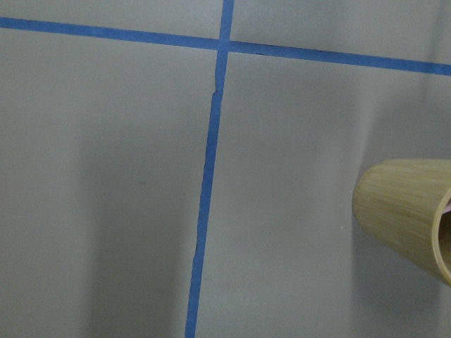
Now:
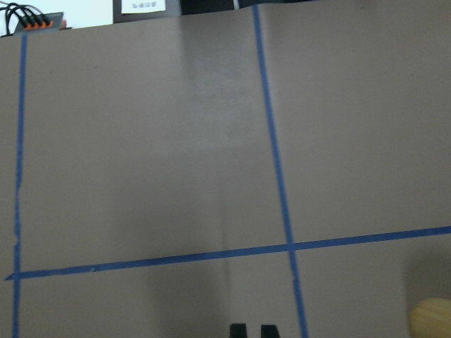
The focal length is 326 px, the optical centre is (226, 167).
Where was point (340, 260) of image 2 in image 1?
[292, 80]
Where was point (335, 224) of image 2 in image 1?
[301, 26]
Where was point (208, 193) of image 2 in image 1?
out of view
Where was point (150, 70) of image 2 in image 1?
out of view
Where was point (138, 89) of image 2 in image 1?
out of view
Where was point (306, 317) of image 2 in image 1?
[221, 146]
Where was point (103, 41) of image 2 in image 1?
out of view
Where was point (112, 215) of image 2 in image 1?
out of view
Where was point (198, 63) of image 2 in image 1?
out of view
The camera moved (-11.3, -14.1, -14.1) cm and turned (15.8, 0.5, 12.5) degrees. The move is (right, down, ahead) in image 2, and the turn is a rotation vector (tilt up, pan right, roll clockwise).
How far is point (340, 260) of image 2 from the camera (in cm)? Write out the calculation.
Same point in image 1: (292, 80)
Lens distortion: small
Corrected for the turn = (292, 80) rotated by (-15.8, -0.5, -12.5) degrees = (277, 160)
Shift in y = 160 - 260 = -100 px
Pixels from centre = 160 - 167 = -7 px
Depth = (focal length * move down - pixels from centre * move ahead) / shift = (326 * (-14.1) - (-7) * (-14.1)) / (-100) = (-4596.6 - 98.7) / (-100) = -4695.3 / (-100) = 47.0 cm
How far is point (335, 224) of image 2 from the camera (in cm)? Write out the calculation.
Same point in image 1: (301, 26)
Lens distortion: small
Corrected for the turn = (301, 26) rotated by (-15.8, -0.5, -12.5) degrees = (272, 112)
Shift in y = 112 - 224 = -112 px
Pixels from centre = 112 - 167 = -55 px
Depth = (focal length * move down - pixels from centre * move ahead) / shift = (326 * (-14.1) - (-55) * (-14.1)) / (-112) = (-4596.6 - 775.5) / (-112) = -5372.1 / (-112) = 48.0 cm
